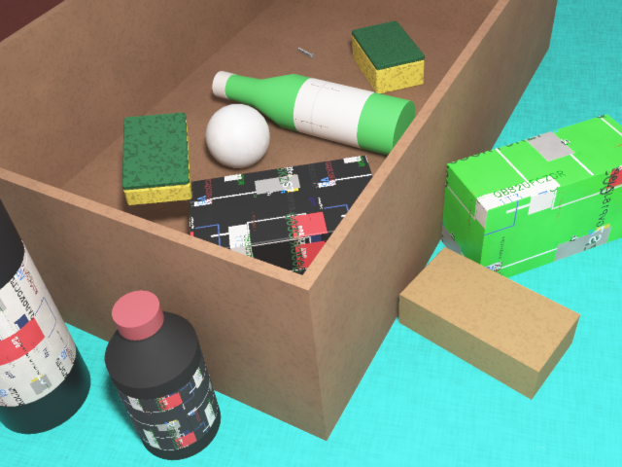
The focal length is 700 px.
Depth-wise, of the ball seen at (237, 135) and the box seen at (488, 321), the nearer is the box.
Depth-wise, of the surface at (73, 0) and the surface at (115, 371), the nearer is the surface at (115, 371).
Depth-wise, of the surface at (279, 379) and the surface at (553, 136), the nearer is the surface at (279, 379).
